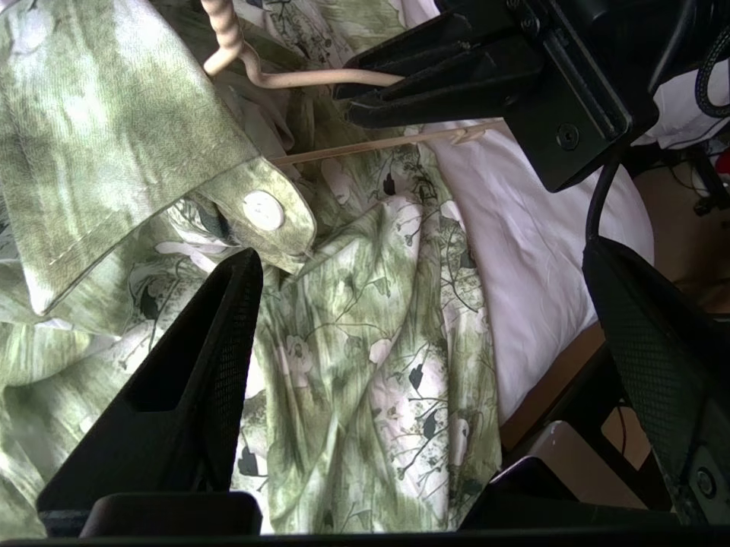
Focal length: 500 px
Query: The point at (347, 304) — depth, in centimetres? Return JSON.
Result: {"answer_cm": 43.9}
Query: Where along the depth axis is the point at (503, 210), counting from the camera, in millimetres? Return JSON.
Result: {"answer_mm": 522}
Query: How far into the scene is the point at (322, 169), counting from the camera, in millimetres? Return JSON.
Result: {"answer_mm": 448}
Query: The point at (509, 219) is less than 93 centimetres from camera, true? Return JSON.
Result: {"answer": true}
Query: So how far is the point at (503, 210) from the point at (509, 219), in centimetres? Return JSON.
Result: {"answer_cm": 1.1}
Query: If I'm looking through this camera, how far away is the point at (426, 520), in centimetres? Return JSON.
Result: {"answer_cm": 40.7}
